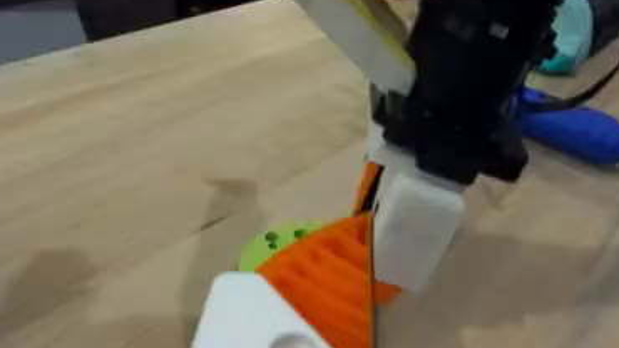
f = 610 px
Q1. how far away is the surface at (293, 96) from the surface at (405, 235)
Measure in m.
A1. 0.354

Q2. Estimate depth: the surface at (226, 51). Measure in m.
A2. 0.691

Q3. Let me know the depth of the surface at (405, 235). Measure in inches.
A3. 11.0

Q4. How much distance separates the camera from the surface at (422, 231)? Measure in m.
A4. 0.276

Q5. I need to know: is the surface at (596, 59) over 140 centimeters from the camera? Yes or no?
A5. No.

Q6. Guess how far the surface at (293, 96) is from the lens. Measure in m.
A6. 0.612

